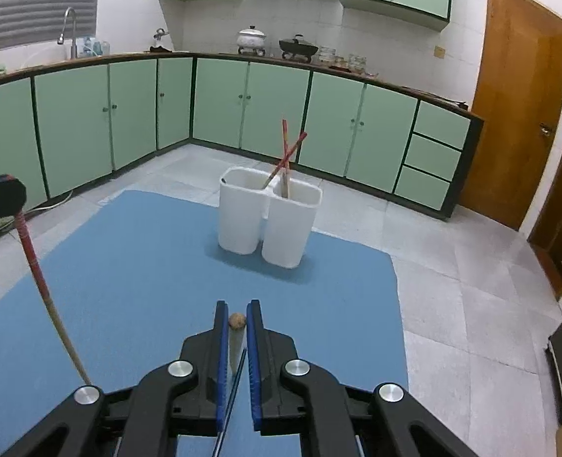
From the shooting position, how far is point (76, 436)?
0.040 metres

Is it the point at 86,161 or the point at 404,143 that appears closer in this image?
the point at 86,161

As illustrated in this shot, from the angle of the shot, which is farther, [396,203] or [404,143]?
[396,203]

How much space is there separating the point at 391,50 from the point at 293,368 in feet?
8.626

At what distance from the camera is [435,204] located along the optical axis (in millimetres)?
1989

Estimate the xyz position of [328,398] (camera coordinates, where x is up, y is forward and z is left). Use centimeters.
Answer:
(-4.0, 6.4, -1.3)

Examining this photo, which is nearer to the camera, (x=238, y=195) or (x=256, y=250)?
(x=238, y=195)

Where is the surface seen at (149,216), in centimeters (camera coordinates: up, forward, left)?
(2.4, 55.3, 25.5)

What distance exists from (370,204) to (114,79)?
1819 mm

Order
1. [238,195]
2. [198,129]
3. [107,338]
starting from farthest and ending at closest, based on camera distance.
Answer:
1. [198,129]
2. [238,195]
3. [107,338]

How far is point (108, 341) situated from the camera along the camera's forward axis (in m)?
0.313

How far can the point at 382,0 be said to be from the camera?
1531 mm

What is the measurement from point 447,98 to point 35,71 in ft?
9.132

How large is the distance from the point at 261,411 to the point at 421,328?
127.3 cm

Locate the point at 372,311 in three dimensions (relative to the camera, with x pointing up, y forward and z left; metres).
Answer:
(-0.127, 0.448, -0.146)

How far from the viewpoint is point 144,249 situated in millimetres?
474

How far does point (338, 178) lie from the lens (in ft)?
7.199

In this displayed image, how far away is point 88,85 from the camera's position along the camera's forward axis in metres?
1.287

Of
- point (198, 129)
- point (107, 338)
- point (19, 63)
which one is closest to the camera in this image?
point (107, 338)

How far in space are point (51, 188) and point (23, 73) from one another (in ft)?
2.198

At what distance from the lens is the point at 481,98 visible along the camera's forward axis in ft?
6.379

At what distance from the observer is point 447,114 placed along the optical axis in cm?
168.1

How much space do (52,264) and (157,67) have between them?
1.852 m
